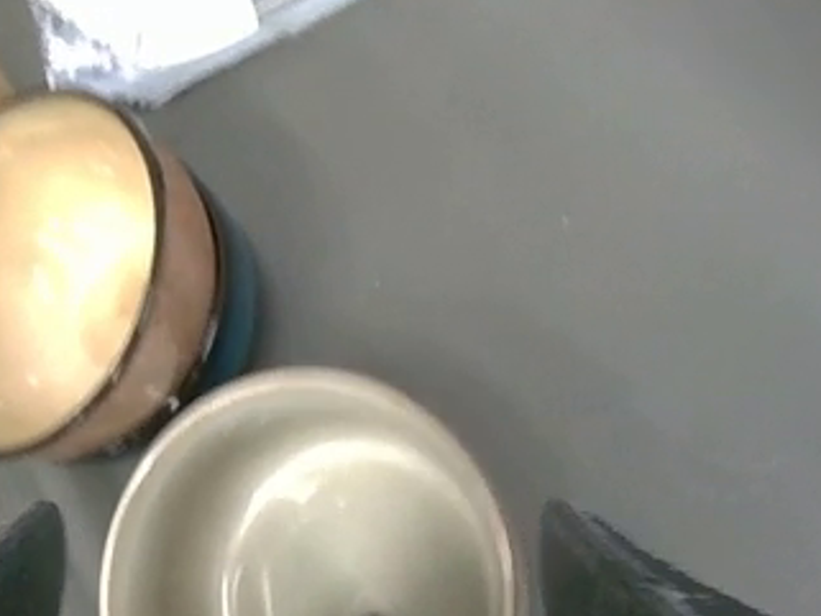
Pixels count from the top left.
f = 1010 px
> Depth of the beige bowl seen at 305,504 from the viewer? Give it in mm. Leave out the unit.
377
